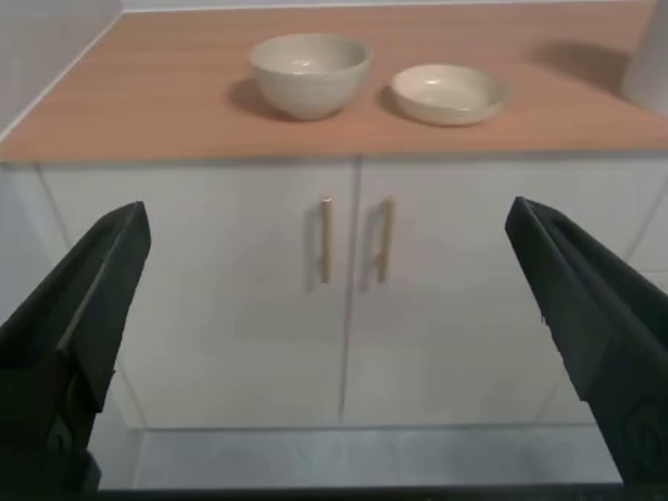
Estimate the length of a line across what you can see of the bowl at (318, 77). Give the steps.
Actual span ≈ 11.9 cm
Endpoints: (255, 77), (363, 77)
Span in pixels = 363 - 255 = 108 px
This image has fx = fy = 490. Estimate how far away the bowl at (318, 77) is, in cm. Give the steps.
Depth = focal length × actual span / span in pixels = 490 × 11.9 / 108 = 54.0 cm
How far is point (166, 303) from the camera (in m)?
0.72
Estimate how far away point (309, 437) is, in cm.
104.0
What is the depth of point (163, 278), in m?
0.69
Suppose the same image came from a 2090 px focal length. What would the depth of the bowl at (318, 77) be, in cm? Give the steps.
Depth = focal length × actual span / span in pixels = 2090 × 11.9 / 108 = 230.3 cm
